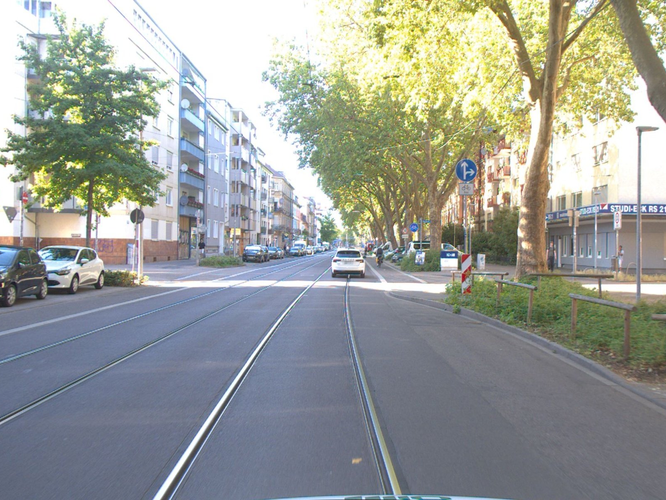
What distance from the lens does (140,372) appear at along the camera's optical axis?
827 cm

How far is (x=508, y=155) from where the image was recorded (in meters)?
71.9

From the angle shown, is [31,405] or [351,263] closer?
[31,405]

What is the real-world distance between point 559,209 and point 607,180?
563 cm

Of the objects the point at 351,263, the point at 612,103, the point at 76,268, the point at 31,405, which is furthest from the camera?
the point at 351,263

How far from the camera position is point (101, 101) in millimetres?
28183

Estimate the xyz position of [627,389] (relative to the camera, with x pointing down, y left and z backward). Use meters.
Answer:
(1.57, -3.48, -7.82)

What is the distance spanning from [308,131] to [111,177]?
24.8m

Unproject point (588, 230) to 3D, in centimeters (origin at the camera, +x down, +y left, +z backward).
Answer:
(-132, -1797, -4659)

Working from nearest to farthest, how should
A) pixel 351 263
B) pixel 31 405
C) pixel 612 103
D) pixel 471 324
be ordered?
pixel 31 405 → pixel 471 324 → pixel 612 103 → pixel 351 263

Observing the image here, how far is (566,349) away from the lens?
10.5 metres

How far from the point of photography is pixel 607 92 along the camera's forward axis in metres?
28.4

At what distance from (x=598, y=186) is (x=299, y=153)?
21.4m

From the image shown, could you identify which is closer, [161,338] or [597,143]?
[161,338]

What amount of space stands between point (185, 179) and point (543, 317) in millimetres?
49922

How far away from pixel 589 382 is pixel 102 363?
20.5ft

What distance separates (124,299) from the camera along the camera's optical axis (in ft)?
66.5

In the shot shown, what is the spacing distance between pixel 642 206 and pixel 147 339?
13.7 meters

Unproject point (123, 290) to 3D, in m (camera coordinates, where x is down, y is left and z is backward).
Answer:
(1.39, 7.50, -24.48)

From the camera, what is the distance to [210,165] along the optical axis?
235 ft

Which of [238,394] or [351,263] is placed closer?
[238,394]

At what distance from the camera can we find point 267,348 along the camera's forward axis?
34.1ft

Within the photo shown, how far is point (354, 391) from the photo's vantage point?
7.17 metres
